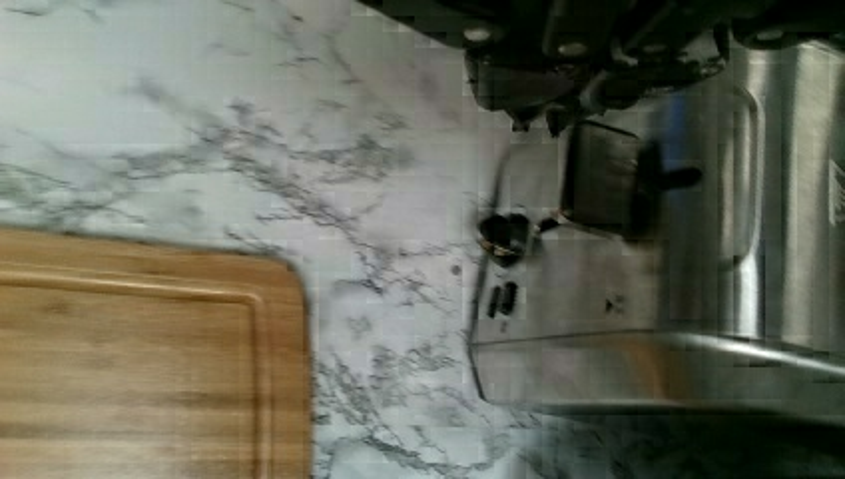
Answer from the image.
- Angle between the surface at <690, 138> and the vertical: 30°
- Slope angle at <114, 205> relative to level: 0°
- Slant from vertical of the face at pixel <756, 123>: 65°
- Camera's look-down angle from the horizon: 69°
